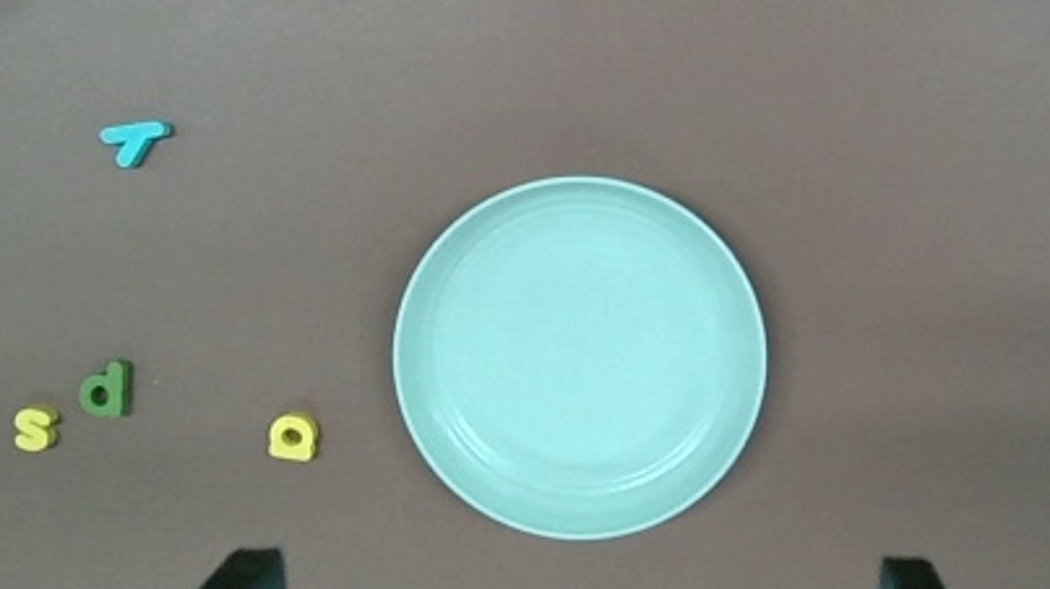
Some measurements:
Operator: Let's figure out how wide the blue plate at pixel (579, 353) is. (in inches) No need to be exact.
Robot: That'd be about 8 inches.
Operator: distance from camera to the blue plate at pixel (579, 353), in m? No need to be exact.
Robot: About 0.56 meters.
